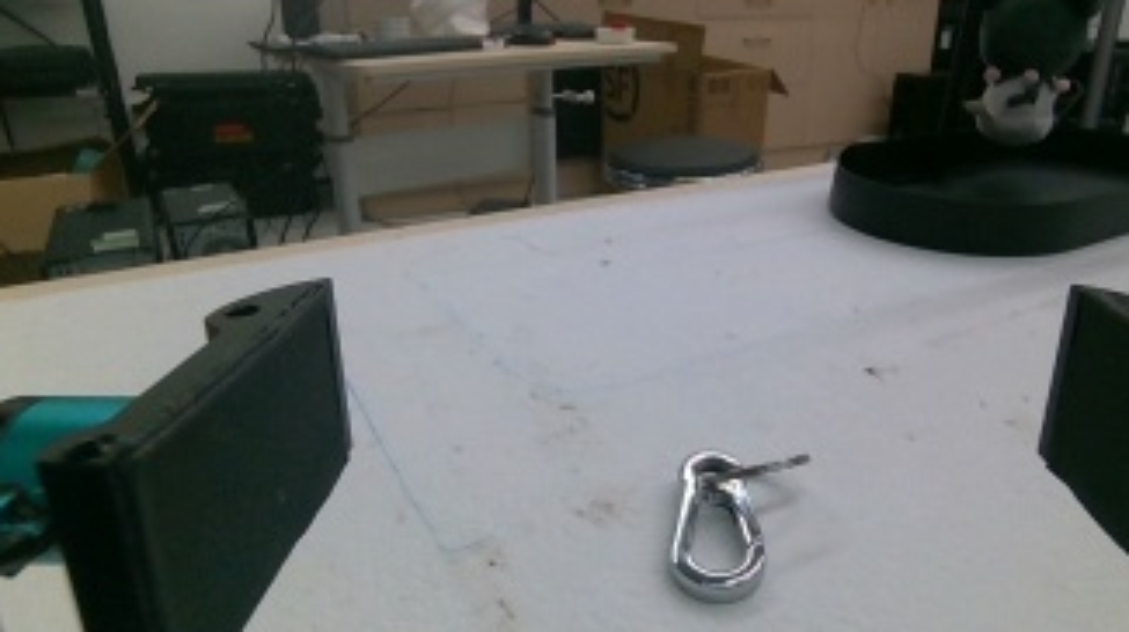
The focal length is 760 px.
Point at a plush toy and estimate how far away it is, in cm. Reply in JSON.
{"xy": [1043, 5], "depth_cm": 49.3}
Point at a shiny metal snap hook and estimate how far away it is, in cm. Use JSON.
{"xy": [713, 474], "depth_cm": 21.8}
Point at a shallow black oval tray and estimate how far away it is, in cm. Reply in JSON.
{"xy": [943, 206], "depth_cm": 40.3}
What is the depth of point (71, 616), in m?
0.175
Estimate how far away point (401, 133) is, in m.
2.172
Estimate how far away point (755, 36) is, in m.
2.923
